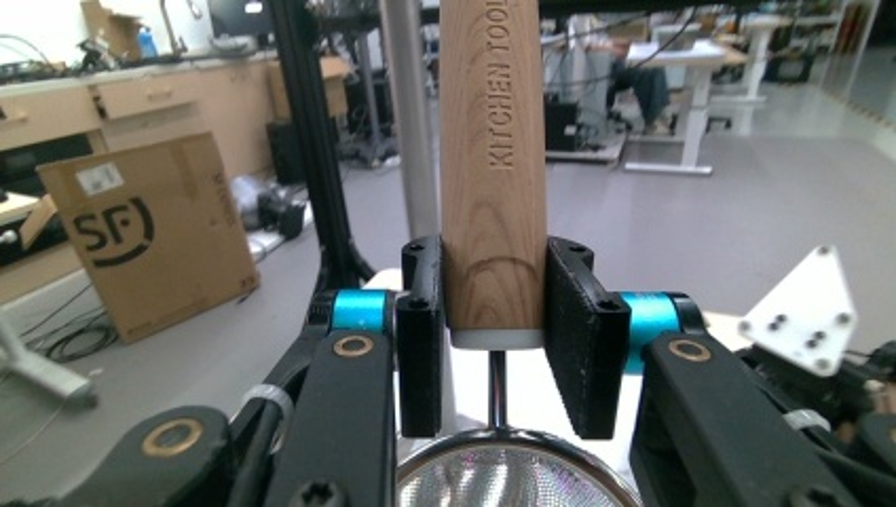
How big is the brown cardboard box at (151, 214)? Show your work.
Real size ~ 63.0 cm
Opposite edges: (123, 151), (195, 313)
Apparent size = sqrt((195 - 123)**2 + (313 - 151)**2) = 177 px
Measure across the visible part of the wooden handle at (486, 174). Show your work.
Real size ~ 2.3 cm
Opposite edges: (443, 176), (544, 173)
Apparent size = sqrt((544 - 443)**2 + (176 - 173)**2) = 101 px
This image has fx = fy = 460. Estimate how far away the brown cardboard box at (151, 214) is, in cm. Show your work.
Distance = focal length * real size / apparent size = 460 * 63.0 / 177 = 163.7 cm
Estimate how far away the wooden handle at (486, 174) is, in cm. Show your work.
Distance = focal length * real size / apparent size = 460 * 2.3 / 101 = 10.5 cm
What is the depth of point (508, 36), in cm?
10.3
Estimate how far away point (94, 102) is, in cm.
207.1
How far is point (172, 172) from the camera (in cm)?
155.2
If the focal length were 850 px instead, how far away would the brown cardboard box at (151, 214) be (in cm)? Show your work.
Distance = focal length * real size / apparent size = 850 * 63.0 / 177 = 302.5 cm
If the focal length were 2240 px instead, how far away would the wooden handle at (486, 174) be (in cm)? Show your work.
Distance = focal length * real size / apparent size = 2240 * 2.3 / 101 = 51.0 cm
